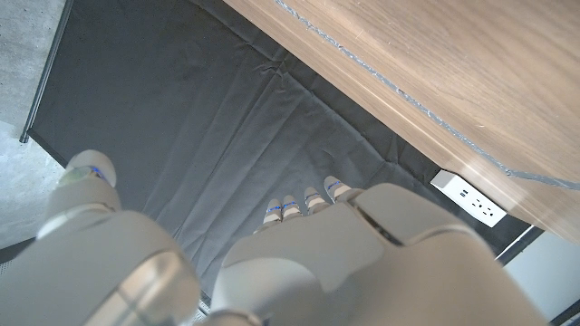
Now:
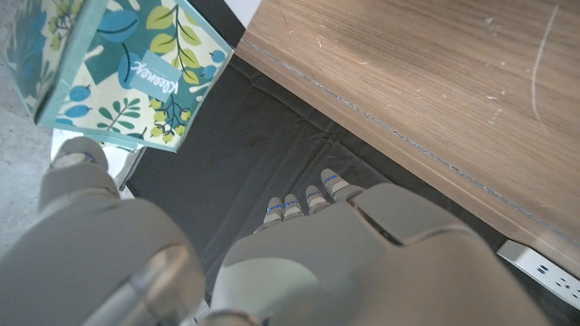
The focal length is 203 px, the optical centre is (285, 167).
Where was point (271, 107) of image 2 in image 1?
[206, 27]
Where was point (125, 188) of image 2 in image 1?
[29, 139]
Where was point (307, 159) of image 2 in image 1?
[253, 95]
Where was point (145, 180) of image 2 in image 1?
[54, 127]
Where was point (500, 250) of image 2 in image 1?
[433, 180]
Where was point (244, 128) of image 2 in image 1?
[174, 55]
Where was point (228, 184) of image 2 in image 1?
[163, 127]
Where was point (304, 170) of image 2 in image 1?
[250, 108]
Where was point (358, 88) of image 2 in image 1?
out of view
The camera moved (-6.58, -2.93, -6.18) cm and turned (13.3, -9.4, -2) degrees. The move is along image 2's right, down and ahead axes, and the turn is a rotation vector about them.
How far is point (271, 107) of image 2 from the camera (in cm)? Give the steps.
Match in image 1: (206, 27)
Lens distortion: small, but non-square pixels can throw off triangulation
Depth ~ 79.6 cm
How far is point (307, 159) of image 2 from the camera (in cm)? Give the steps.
Match in image 1: (253, 95)
Lens distortion: small
Corrected for the turn = (253, 95) rotated by (-13.3, 9.4, 2) degrees = (289, 145)
Shift in x = 289 - 307 = -18 px
Pixels from centre = 289 - 285 = 4 px
Depth = (focal length * move right - pixels from centre * move ahead) / shift = (203 * (-6.58) - 4 * (-6.18)) / (-18) = (-1335.74 - (-24.72)) / (-18) = -1311.02 / (-18) = 72.8 cm
